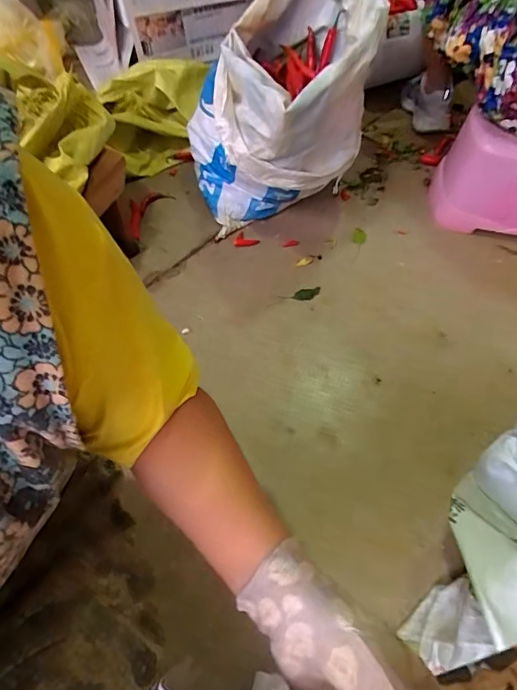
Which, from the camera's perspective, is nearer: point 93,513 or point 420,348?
point 93,513

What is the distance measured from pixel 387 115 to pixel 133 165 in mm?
699

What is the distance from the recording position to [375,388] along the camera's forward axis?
0.841 m

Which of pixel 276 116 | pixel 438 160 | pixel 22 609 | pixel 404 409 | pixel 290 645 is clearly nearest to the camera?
pixel 290 645

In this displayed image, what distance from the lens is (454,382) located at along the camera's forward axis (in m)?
0.862

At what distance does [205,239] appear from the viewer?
3.293 feet

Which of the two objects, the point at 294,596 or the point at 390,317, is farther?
the point at 390,317

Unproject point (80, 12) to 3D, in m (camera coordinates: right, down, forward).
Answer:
(-0.521, -0.976, 1.333)

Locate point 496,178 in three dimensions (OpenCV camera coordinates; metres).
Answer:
(0.523, -0.366, 0.974)

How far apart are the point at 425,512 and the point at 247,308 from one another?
509 mm

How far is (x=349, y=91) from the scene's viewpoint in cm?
76.4

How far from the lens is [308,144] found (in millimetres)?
811

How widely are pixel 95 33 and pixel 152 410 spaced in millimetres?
1427

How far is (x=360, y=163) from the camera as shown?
1120mm

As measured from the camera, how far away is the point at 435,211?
1.074 metres

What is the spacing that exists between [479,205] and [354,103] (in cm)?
45.8

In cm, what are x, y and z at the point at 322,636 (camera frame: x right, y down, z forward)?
(3.8, 17.1, 26.2)

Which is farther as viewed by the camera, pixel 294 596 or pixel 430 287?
pixel 430 287

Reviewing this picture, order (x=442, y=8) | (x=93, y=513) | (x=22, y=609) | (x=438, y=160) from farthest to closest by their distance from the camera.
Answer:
(x=438, y=160), (x=442, y=8), (x=93, y=513), (x=22, y=609)

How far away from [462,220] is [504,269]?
15.7 cm

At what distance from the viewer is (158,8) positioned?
110.4 centimetres

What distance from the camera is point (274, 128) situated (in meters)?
0.741

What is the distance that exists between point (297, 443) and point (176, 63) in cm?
95.8
